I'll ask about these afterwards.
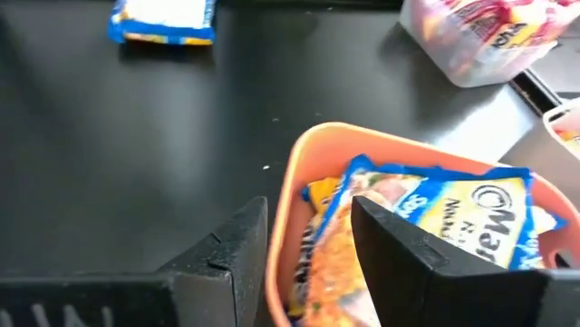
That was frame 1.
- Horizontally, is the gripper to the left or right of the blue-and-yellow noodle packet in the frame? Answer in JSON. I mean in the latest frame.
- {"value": "right"}
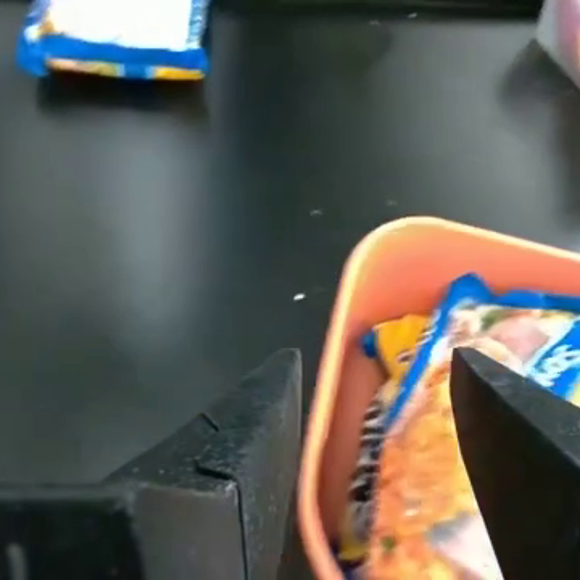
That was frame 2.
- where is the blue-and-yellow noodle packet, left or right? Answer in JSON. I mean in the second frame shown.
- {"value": "left"}
